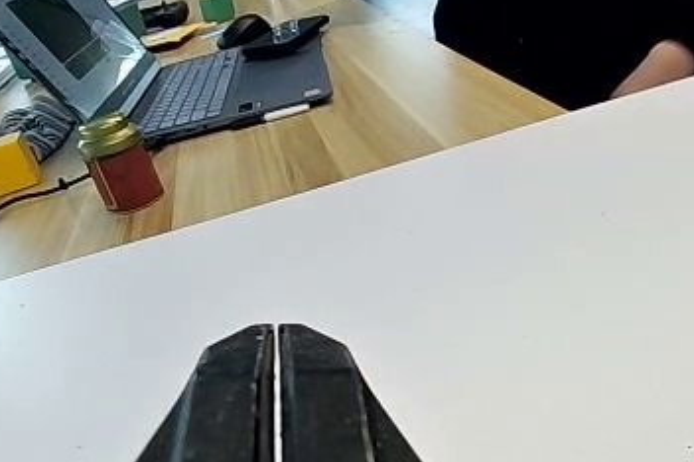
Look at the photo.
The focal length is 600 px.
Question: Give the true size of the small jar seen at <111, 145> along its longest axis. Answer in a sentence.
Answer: At full length, the small jar seen at <111, 145> measures close to 8 cm.

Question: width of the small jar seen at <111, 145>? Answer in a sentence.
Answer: The breadth of the small jar seen at <111, 145> is about 5 cm.

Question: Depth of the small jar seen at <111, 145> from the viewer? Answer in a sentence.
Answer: In camera coordinates, the small jar seen at <111, 145> has a depth of 48 cm.

